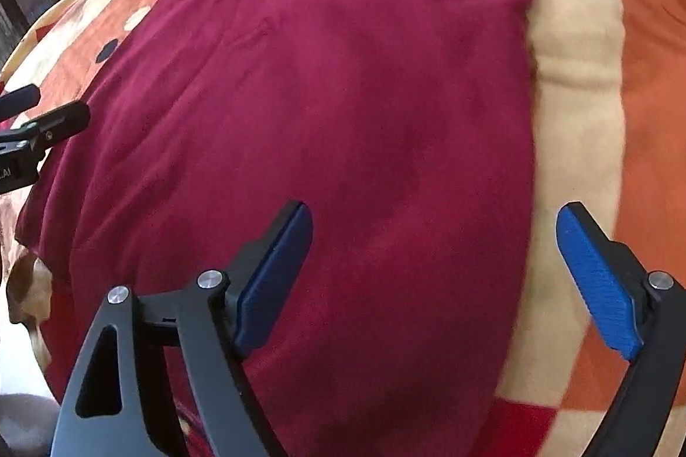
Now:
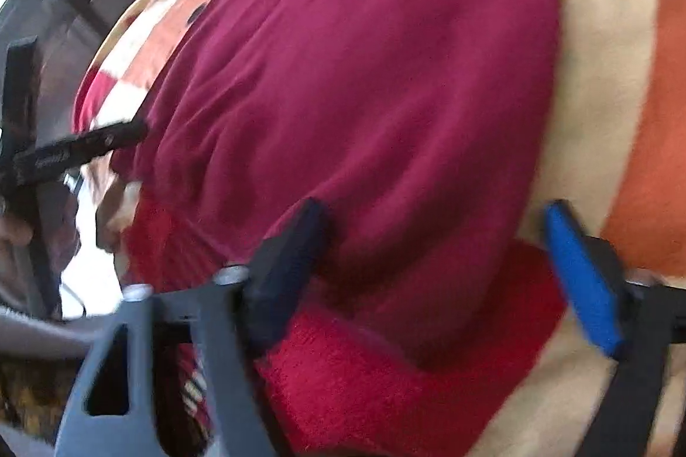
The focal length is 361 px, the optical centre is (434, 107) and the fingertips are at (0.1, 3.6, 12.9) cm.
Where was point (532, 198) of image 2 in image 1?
[510, 355]
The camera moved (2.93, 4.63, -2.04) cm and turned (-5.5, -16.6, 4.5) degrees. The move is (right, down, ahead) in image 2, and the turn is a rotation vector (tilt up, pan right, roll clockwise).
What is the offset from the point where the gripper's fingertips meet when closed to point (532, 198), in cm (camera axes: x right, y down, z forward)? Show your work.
Match in image 1: (510, 355)
Lens distortion: too large to triangulate
Estimated depth ~ 12.6 cm
Right of the camera ~ 3.6 cm
Down from the camera ~ 3.3 cm
Offset = (right, down, depth) - fingertips = (3.6, 3.3, 12.6) - (0.1, 3.6, 12.9) = (3.5, -0.3, -0.3) cm
If I closed now, would that point be between the fingertips? maybe
